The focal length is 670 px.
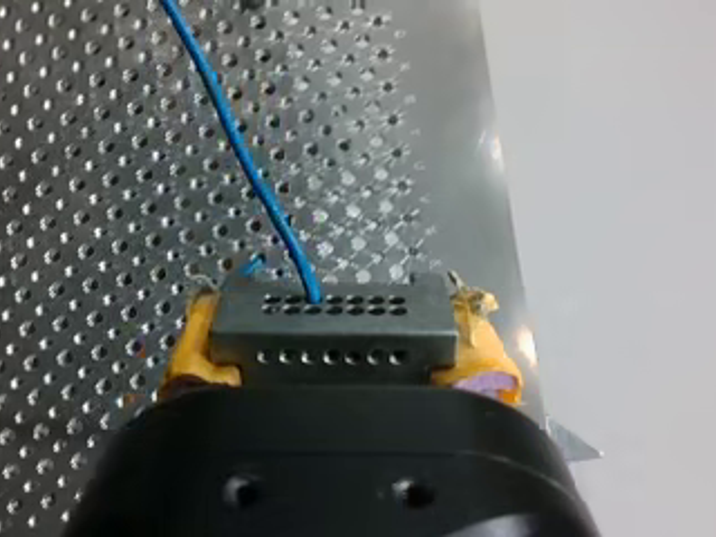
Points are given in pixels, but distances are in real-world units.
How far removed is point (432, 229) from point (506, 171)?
2.50 inches

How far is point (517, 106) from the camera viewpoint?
17.29 inches

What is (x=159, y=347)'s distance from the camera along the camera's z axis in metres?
0.409

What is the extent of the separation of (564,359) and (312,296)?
0.336 meters

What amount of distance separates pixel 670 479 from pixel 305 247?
0.269 m

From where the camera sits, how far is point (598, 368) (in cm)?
42.6

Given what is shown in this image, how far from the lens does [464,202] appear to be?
0.420 metres

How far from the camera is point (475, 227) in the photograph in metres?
0.419

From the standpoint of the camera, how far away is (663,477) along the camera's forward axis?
42.3cm

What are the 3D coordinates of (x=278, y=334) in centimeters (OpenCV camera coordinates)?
(-1.4, 1.1, 11.5)

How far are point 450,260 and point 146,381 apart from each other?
20.1 cm

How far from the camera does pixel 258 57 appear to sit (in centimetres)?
42.2

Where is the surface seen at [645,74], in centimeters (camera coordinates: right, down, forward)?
(18.4, -12.4, 44.4)

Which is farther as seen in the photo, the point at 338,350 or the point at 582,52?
the point at 582,52

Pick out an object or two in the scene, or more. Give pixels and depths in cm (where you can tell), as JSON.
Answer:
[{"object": "blue cable", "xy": [240, 157]}, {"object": "connector", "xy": [330, 316], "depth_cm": 11.9}]

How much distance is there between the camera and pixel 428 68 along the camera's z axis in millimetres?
428

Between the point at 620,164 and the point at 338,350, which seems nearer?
the point at 338,350
